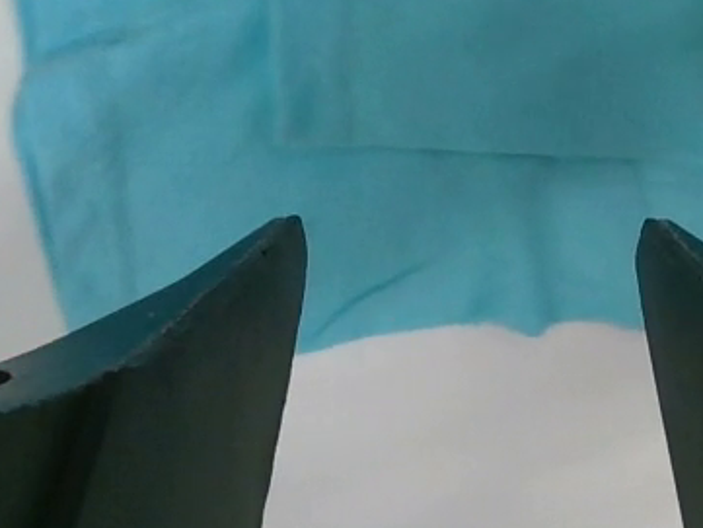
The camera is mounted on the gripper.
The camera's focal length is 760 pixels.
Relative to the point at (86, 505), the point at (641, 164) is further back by 13.2 centimeters.
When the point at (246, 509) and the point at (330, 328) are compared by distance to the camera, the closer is the point at (246, 509).
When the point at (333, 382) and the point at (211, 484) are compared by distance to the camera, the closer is the point at (211, 484).
